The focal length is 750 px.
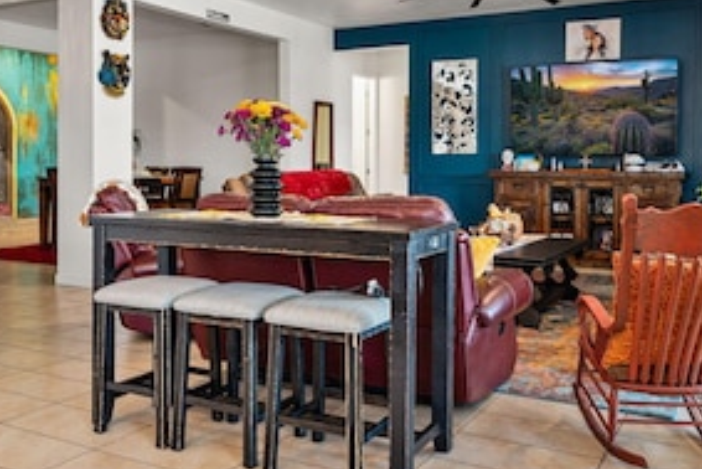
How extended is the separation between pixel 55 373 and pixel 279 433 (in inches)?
65.4

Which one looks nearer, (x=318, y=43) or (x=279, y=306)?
(x=279, y=306)

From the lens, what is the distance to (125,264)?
4831mm

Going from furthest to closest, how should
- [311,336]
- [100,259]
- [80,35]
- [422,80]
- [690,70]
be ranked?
[422,80], [690,70], [80,35], [100,259], [311,336]

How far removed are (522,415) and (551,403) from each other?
0.24 meters

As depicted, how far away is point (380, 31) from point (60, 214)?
5036 millimetres

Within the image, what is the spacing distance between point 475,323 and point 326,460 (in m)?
0.90

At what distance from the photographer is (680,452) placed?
3.07 meters

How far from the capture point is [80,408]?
3594 millimetres

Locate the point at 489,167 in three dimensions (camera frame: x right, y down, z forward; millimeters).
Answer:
(1748, -870, 9402)

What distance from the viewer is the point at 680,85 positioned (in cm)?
815

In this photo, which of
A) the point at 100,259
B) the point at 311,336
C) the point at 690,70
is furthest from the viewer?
the point at 690,70

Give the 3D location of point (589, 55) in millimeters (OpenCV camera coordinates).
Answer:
(2786, -2108, 8600)

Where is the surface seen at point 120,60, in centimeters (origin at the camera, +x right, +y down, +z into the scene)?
(-212, -161, 679)

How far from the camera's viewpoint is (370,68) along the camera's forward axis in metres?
11.7

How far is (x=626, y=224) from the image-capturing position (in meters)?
2.94

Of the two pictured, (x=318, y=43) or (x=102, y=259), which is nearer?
(x=102, y=259)

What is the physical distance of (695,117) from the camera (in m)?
8.13

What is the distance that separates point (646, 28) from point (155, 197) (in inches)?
274

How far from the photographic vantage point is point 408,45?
9.85 m

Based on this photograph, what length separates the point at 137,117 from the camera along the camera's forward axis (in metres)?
11.8

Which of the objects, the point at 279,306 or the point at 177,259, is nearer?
the point at 279,306

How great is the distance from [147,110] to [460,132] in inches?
203
